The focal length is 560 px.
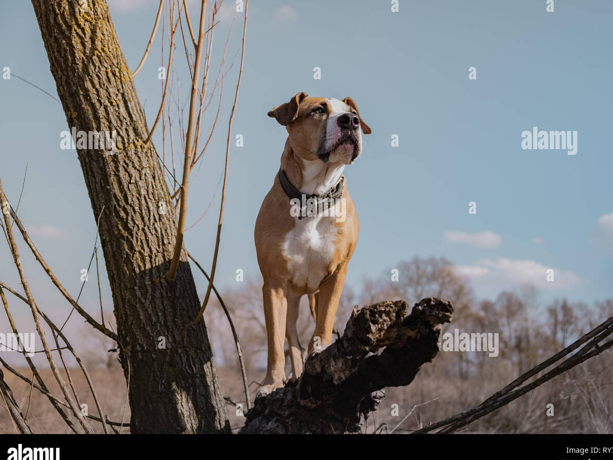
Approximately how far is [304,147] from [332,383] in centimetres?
144

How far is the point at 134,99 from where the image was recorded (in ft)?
10.6

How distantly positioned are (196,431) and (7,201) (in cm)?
159

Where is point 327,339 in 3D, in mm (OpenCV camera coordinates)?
(132, 687, 3505)

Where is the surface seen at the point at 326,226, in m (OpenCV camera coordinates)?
(0.13, -0.02, 3.55)

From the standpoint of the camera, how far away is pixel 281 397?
3.03m

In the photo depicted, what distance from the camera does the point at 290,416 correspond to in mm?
3000

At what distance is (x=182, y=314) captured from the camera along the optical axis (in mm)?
3118

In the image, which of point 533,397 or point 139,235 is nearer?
point 139,235

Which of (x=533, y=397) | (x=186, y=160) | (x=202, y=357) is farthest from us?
(x=533, y=397)

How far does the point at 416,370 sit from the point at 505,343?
15385 mm

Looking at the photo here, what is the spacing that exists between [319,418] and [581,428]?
13.8 metres

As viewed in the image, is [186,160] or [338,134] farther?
[338,134]

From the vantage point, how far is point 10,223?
293 cm

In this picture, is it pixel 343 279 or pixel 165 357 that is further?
pixel 343 279

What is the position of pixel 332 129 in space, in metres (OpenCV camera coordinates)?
(0.15, -0.59, 3.26)

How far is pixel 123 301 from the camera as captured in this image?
3.08 m

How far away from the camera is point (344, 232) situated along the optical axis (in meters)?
3.58

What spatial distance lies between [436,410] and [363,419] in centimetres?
1403

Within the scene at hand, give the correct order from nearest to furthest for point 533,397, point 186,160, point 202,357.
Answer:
point 186,160 → point 202,357 → point 533,397

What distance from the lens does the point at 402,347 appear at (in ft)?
7.93

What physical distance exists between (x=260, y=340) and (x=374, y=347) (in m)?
10.2
